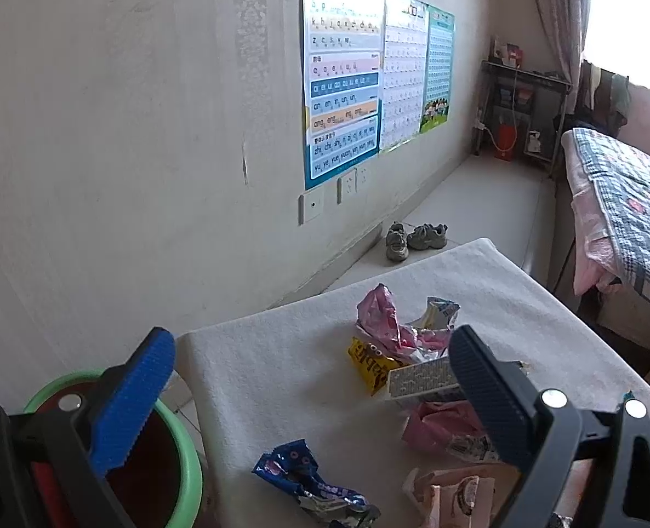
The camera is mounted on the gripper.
Out of the green bin @ (184, 482) and the tabletop @ (272, 373), closest to the camera is the green bin.
Checking the crumpled wrapper @ (316, 491) against the wall @ (69, 137), the one with less depth is the crumpled wrapper.
Seen from the camera, pixel (272, 33) lies at a depth of 55.5 cm.
Of pixel (359, 171) and pixel (463, 470), the one nearer the lens is pixel (463, 470).
Relative to the camera, pixel (194, 348) sits at a depth of 39.8 cm.
Taking depth into account, the crumpled wrapper @ (316, 491) and the green bin @ (184, 482) are 11.8 cm apart.
